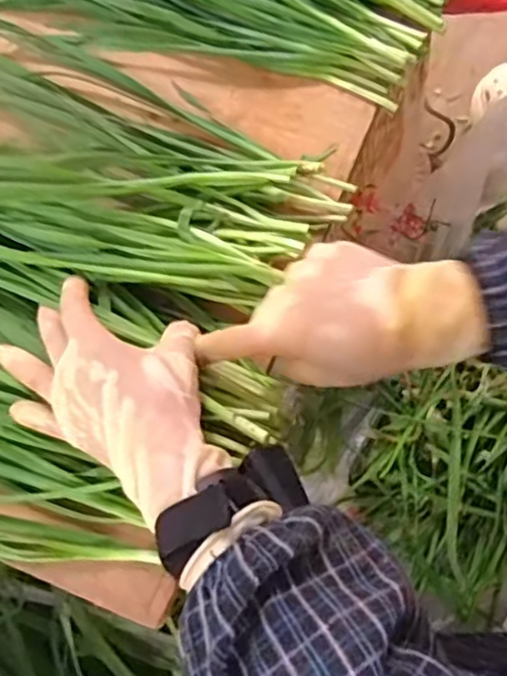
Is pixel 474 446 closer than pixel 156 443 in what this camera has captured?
No

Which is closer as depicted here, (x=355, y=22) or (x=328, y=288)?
(x=328, y=288)

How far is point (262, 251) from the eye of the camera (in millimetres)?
449

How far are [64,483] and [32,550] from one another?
0.045 metres

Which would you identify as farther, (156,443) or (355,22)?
(355,22)

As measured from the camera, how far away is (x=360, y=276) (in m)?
0.359

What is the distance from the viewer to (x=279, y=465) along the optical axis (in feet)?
1.281

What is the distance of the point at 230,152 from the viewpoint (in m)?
0.502

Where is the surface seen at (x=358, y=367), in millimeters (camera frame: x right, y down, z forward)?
(61, 15, 354)

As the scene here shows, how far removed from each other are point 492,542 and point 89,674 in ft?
1.326

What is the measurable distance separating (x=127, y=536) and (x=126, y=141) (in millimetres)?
297

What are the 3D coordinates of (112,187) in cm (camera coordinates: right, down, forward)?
(-9.9, -11.2, 47.0)

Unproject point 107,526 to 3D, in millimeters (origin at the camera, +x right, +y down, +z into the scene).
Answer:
(-93, 122, 441)

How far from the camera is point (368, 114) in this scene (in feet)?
1.634

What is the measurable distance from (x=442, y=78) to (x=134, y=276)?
0.735 meters

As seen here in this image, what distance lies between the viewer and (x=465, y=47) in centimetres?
94.2

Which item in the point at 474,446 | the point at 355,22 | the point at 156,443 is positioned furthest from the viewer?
the point at 474,446

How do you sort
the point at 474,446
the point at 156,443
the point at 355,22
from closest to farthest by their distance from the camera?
the point at 156,443, the point at 355,22, the point at 474,446

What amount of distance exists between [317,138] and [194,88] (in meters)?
0.116

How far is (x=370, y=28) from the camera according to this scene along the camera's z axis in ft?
1.630

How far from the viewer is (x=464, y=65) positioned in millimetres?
950

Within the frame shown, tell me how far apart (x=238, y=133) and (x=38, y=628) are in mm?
504

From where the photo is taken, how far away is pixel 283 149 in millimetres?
508
